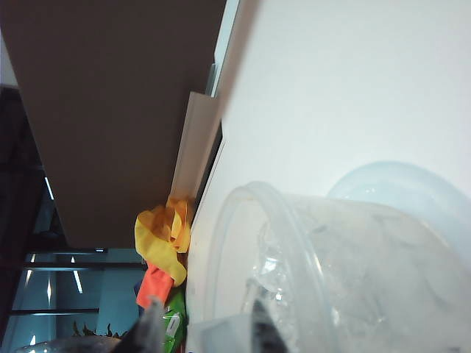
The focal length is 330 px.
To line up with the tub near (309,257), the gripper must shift right.
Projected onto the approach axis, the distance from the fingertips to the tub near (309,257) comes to 0.9 cm.
